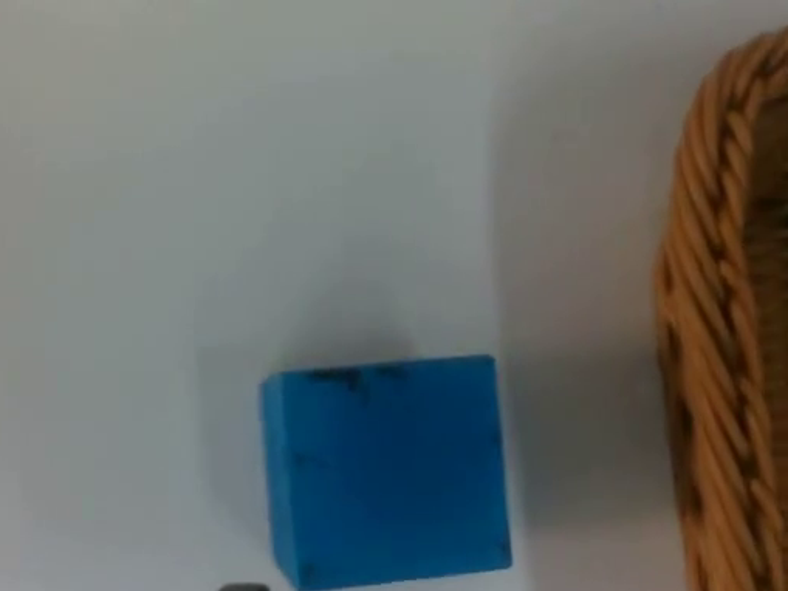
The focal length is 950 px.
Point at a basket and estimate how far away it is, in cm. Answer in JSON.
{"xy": [720, 282], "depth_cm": 20.8}
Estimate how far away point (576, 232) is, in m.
0.272
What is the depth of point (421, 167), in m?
0.268
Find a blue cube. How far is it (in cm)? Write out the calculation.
Pixel: (387, 483)
Edges: (375, 364), (395, 581)
Apparent size = √((395 − 375)² + (581 − 364)²) = 218 px
Real size ≈ 4.9 cm
Depth = focal length × real size ÷ apparent size = 950 × 4.9 ÷ 218 = 21.4 cm
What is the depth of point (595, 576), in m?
0.267
